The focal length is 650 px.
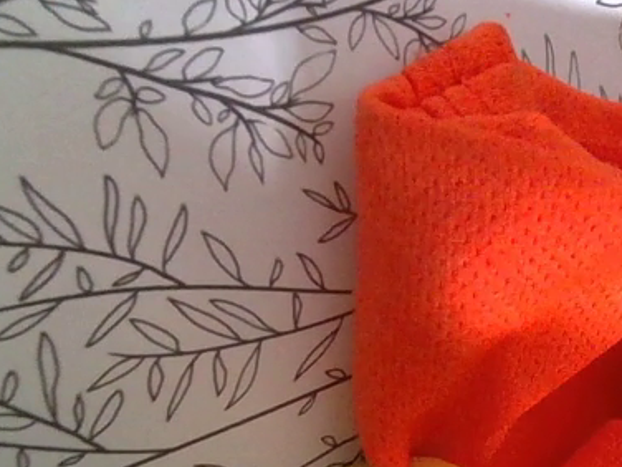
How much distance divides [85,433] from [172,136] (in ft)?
0.106

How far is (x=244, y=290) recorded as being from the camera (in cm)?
7.6

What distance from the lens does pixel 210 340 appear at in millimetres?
75

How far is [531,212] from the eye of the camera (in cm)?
6.4

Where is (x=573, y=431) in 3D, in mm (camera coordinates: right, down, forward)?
(39, 30, 92)

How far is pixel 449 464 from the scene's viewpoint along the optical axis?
3.34 inches

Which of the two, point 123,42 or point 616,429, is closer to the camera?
point 123,42

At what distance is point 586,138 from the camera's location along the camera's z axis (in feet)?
0.282

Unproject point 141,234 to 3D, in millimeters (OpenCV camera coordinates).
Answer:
(-17, 0, 69)

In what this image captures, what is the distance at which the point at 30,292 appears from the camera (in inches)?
2.55

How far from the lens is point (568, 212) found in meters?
0.064

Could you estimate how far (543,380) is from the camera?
0.249 feet

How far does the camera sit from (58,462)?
6.9 cm

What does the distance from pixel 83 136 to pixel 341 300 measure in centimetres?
3.6

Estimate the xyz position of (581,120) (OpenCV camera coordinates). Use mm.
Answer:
(37, -16, 85)

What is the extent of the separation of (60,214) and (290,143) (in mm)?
26

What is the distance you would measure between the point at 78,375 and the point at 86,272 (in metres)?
0.011

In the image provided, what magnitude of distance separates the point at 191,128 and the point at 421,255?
28 millimetres

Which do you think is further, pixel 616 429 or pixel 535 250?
pixel 616 429
